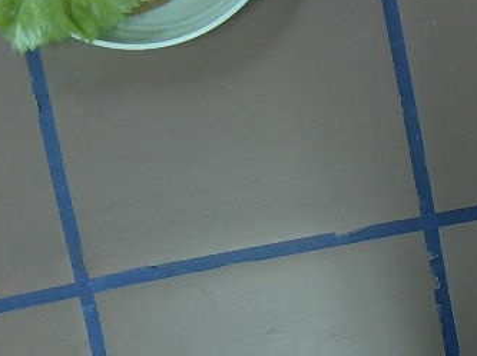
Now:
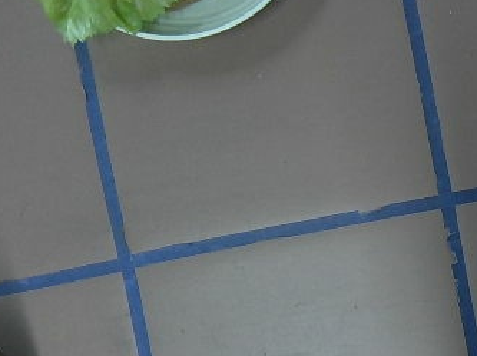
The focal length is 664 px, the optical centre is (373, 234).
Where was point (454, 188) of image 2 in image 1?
[437, 209]
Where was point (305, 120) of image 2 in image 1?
[278, 136]
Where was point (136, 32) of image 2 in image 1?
[93, 39]
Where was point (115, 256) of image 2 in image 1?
[72, 280]
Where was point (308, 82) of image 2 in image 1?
[282, 94]
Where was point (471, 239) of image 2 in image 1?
[455, 263]
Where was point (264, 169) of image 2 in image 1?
[234, 188]
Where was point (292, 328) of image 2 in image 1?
out of view
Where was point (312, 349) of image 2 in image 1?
out of view
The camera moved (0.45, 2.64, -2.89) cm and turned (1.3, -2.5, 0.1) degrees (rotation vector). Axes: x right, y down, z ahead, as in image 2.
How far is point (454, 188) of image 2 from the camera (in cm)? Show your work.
Match in image 1: (437, 209)
Lens distortion: small
Corrected for the turn = (437, 209) rotated by (-1.3, 2.5, -0.1) degrees = (466, 224)
Parallax in y = 224 − 188 = 36 px
Pixels from centre = 224 − 234 = -10 px
Depth = (focal length × move down − pixels from centre × move ahead) ÷ parallax = (664 × 2.64 − (-10) × (-2.89)) ÷ 36 = (1752.96 − 28.9) ÷ 36 = 1724.06 ÷ 36 = 47.9 cm
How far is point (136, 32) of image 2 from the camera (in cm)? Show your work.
Match in image 1: (93, 39)
Lens distortion: small
Corrected for the turn = (93, 39) rotated by (-1.3, 2.5, -0.1) degrees = (128, 59)
Parallax in y = 59 − 32 = 27 px
Pixels from centre = 59 − 234 = -175 px
Depth = (focal length × move down − pixels from centre × move ahead) ÷ parallax = (664 × 2.64 − (-175) × (-2.89)) ÷ 27 = (1752.96 − 505.75) ÷ 27 = 1247.21 ÷ 27 = 46.2 cm
